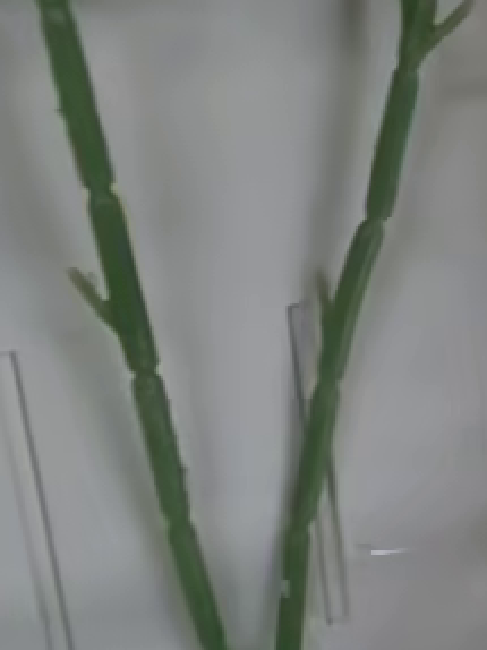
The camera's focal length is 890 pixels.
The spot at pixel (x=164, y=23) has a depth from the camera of 174 mm.
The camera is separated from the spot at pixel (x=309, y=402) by 192 mm.
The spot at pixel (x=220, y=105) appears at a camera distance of 178 mm.
